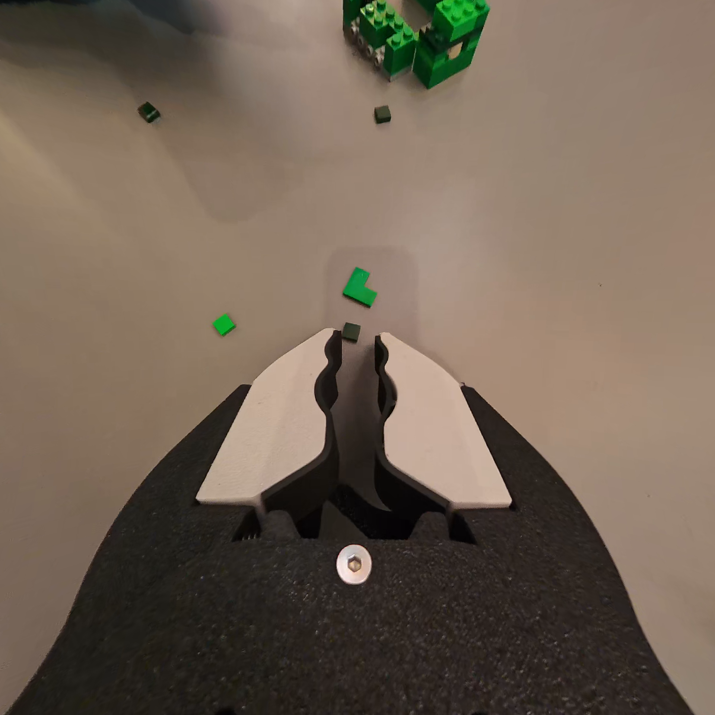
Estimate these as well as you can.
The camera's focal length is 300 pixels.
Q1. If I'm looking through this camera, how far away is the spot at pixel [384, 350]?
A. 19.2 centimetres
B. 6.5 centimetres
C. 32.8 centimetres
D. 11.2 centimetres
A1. D. 11.2 centimetres

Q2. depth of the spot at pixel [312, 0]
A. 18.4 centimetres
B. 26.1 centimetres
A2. A. 18.4 centimetres

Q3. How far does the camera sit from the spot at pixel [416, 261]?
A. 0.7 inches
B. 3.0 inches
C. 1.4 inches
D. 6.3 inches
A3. D. 6.3 inches

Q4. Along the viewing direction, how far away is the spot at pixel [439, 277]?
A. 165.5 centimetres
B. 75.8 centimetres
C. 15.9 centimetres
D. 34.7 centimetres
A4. C. 15.9 centimetres

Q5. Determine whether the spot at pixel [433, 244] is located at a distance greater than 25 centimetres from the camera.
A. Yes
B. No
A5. B. No

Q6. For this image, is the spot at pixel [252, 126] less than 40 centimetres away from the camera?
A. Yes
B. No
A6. A. Yes

